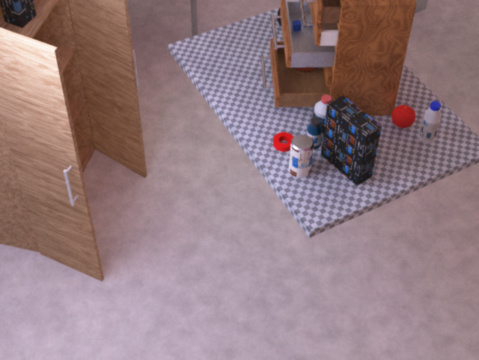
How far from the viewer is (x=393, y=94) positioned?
8.136ft

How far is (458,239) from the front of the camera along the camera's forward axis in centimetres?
308.3

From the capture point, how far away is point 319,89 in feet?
8.515

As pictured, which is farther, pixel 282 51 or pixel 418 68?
pixel 418 68

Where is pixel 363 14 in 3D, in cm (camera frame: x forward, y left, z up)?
(224.8, -34.8, 46.4)

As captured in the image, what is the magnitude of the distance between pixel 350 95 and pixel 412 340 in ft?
2.992

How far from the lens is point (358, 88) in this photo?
245.8cm

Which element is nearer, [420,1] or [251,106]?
[251,106]

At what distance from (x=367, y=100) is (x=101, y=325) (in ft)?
3.962

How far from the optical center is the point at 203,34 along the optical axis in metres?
2.811

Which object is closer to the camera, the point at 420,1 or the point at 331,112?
the point at 331,112

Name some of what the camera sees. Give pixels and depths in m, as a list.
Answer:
- bottle (315, 131): 2.391 m

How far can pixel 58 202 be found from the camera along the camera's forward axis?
2677 millimetres

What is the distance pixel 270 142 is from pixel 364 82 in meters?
0.337

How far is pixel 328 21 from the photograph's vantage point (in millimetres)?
2297

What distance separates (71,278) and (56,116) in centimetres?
82.3

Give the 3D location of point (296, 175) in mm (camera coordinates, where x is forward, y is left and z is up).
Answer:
(2359, -167, 14)

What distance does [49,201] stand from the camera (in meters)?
2.701
